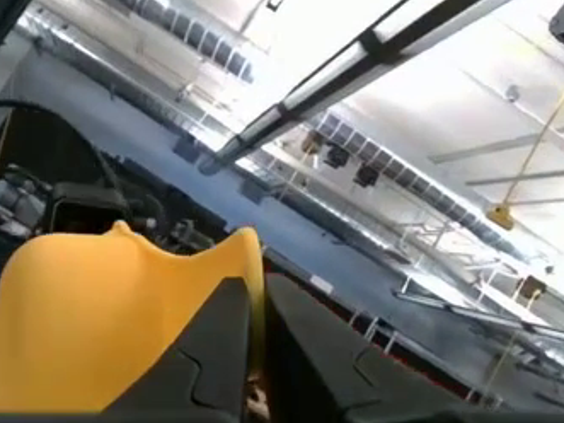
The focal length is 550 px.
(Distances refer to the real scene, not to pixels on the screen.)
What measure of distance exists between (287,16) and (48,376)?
385.6 cm

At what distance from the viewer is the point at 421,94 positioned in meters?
3.770

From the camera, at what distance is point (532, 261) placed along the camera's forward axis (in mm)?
4493

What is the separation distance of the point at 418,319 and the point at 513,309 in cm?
75.8

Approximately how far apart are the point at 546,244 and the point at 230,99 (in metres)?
2.719

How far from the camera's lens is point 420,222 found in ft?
16.336

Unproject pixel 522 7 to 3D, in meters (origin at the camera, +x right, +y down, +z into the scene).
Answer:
(1.117, -0.966, 2.795)

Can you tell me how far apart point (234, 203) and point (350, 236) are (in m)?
1.046

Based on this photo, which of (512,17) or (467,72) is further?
(467,72)

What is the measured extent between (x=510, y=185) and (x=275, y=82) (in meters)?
1.831

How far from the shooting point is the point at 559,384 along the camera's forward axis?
5032 millimetres

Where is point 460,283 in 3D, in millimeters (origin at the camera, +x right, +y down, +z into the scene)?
(1492, 617, 5009)

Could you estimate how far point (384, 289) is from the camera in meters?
4.950

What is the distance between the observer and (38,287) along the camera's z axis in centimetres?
12.5

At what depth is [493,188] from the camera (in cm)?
442.0

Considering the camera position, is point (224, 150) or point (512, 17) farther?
point (224, 150)

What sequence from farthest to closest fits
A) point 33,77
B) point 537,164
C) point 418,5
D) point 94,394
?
point 33,77 > point 537,164 > point 418,5 > point 94,394

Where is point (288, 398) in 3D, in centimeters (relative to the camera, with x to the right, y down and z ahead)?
(0.1, 2.6, 7.9)

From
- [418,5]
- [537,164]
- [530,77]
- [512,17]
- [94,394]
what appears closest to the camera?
[94,394]

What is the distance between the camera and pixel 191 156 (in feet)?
15.975

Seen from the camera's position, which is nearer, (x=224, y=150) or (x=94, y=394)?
(x=94, y=394)

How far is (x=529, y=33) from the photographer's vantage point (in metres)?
2.923

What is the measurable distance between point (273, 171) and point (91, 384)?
479.2cm
